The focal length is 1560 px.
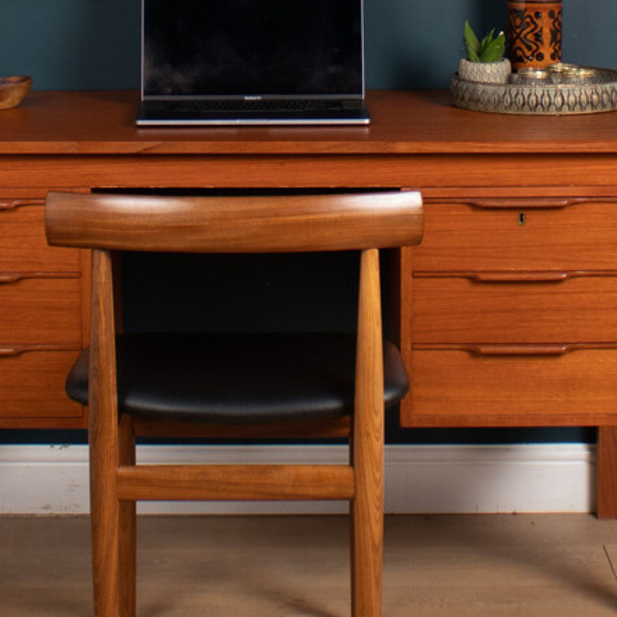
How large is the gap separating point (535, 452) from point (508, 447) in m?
0.05

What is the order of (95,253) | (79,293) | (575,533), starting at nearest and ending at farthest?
(95,253)
(79,293)
(575,533)

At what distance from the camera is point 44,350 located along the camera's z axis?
8.44 ft

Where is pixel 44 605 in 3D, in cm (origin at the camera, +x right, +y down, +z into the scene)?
(-46, 52, 273)

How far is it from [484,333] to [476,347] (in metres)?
0.03

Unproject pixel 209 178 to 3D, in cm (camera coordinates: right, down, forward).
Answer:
(-16, -21, 250)

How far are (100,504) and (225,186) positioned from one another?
22.7 inches

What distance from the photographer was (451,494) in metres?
3.13

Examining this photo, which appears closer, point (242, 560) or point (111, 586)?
point (111, 586)

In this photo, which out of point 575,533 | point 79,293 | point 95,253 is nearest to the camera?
point 95,253

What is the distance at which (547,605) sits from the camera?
2740 mm

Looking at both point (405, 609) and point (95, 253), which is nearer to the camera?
point (95, 253)

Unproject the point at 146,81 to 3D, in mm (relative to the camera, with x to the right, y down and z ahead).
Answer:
(-288, -403, 2755)

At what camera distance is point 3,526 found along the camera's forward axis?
10.0ft

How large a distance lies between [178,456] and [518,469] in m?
0.68

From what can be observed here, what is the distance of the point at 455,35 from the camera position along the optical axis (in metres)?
2.97

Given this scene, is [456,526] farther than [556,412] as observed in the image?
Yes

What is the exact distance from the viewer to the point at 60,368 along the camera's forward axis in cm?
258

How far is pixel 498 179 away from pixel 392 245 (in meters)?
0.50

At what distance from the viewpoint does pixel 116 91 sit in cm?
296

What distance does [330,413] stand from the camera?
2247 mm

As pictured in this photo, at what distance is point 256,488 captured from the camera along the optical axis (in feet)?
7.36

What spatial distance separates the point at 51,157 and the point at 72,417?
1.44ft
